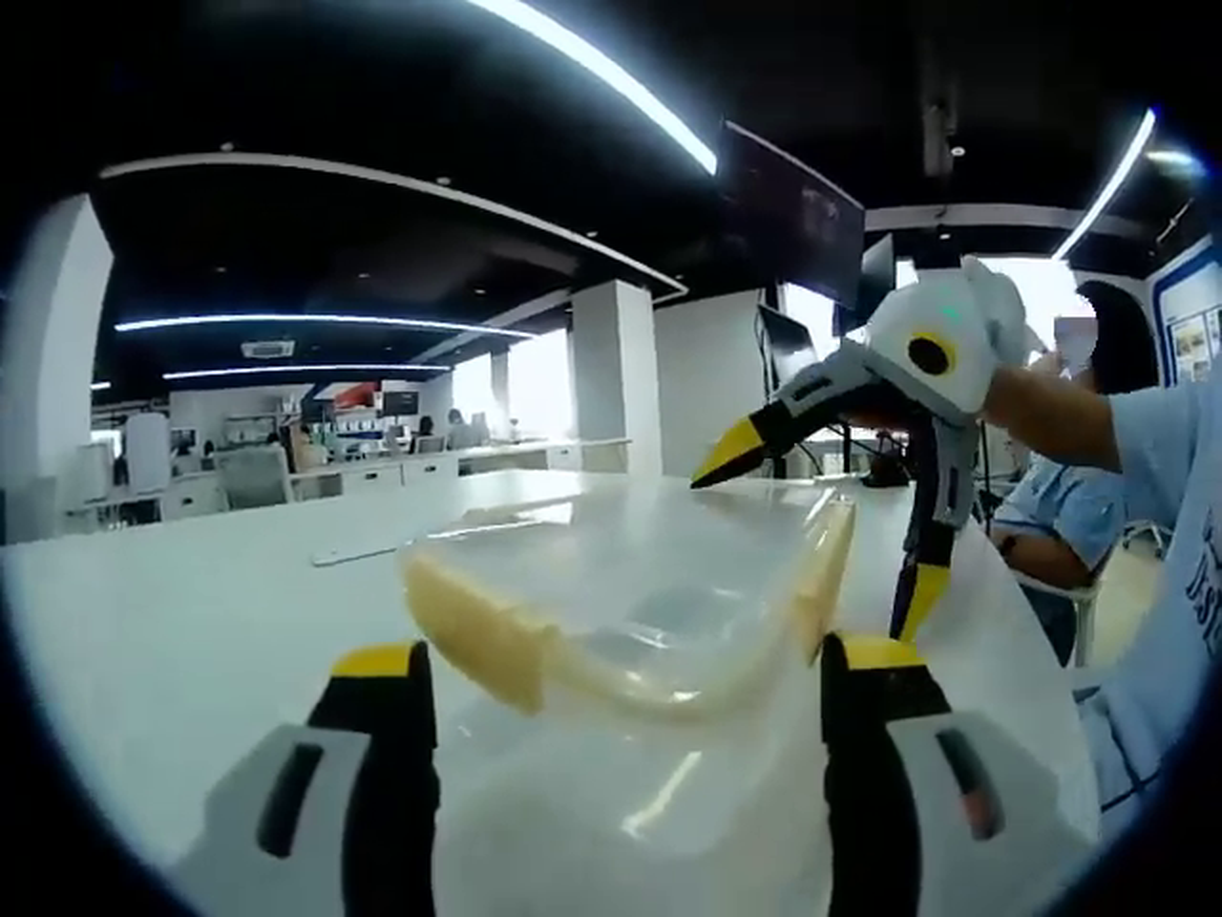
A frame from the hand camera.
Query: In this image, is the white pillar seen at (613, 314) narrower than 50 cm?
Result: Nope.
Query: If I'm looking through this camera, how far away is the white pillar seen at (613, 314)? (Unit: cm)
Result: ~435 cm.
